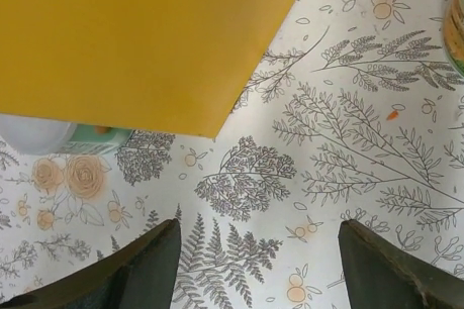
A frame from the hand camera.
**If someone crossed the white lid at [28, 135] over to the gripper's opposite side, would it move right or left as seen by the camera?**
right

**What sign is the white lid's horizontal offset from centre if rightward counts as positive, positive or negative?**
negative

